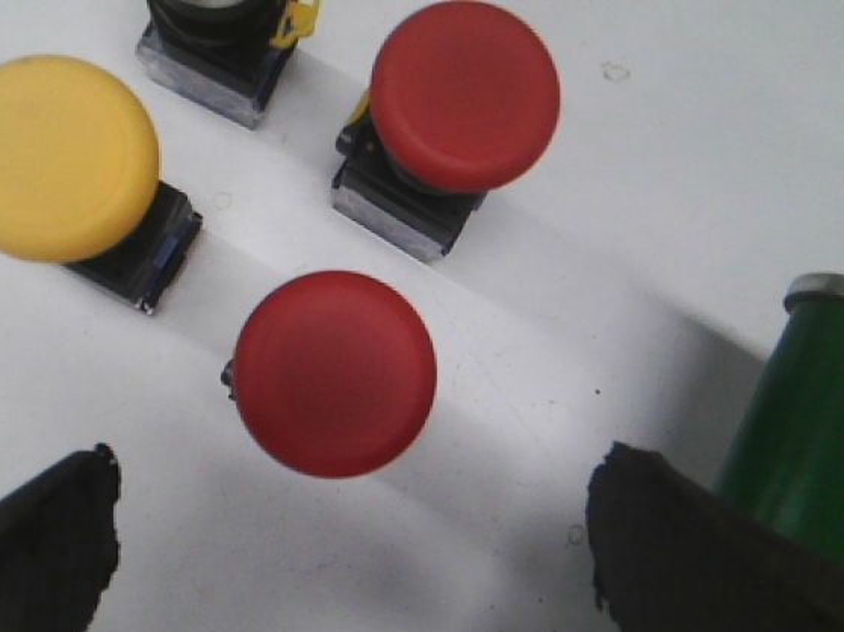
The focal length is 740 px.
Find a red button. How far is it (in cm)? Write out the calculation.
Position in the image: (335, 369)
Edges: (334, 271), (334, 475)
Apparent size = 475 - 271 = 204 px
Actual size ≈ 3.8 cm
Distance from the camera = focal length * actual size / apparent size = 740 * 3.8 / 204 = 13.8 cm
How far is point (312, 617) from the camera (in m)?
0.204
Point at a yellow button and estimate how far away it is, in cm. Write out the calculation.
Position in the image: (49, 147)
Edges: (49, 56), (49, 260)
Apparent size = 260 - 56 = 204 px
Actual size ≈ 3.8 cm
Distance from the camera = focal length * actual size / apparent size = 740 * 3.8 / 204 = 13.8 cm
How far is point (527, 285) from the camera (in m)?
0.222
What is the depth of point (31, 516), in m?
0.085
